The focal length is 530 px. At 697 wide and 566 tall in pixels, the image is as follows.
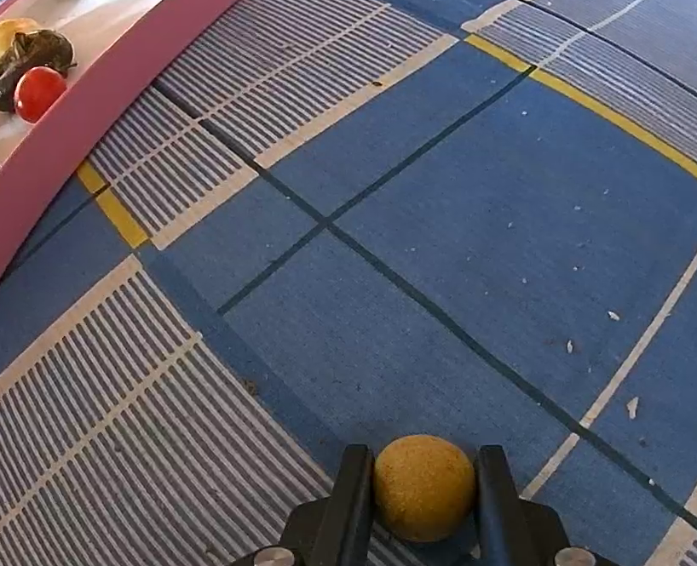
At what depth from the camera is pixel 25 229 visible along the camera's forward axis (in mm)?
171

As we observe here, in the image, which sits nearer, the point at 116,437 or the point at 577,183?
the point at 116,437

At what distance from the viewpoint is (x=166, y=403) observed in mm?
137

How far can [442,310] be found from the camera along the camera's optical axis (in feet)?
0.470

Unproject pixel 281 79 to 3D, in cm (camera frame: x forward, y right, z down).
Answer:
(20.4, -2.9, -8.4)

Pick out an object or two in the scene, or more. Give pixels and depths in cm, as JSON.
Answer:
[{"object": "blue checked cloth", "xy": [519, 170], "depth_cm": 16.7}, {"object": "small tan round fruit", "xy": [424, 497], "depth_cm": 10.1}]

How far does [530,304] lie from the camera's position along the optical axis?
0.463ft

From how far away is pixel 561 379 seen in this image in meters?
0.129

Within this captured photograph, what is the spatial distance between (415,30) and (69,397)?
7.83 inches

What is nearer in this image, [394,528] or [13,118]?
[394,528]

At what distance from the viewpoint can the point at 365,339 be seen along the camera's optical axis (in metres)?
0.141

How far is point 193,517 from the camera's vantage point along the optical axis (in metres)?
0.120

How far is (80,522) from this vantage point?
0.121 m

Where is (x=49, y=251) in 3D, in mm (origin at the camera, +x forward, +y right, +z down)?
(171, -111, -13)

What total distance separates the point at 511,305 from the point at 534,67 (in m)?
0.115

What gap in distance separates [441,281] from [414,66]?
103mm

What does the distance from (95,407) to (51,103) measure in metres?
0.145

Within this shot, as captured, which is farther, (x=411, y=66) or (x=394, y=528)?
(x=411, y=66)
